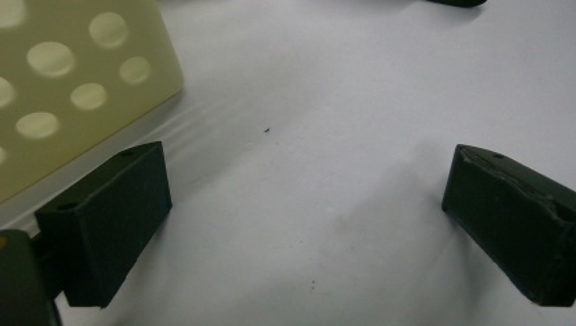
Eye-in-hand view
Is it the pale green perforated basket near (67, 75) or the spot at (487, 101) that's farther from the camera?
The spot at (487, 101).
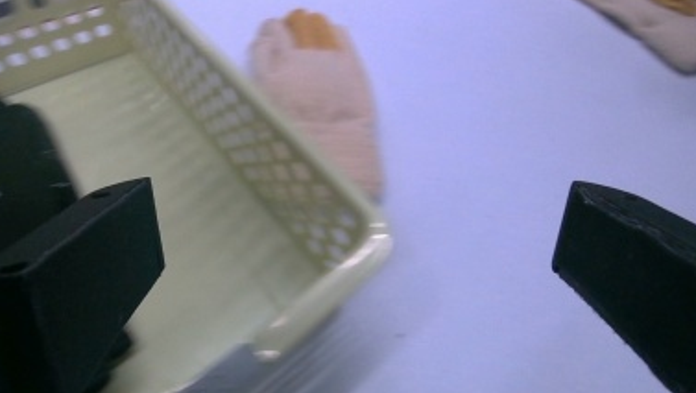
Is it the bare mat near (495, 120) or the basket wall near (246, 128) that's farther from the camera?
The bare mat.
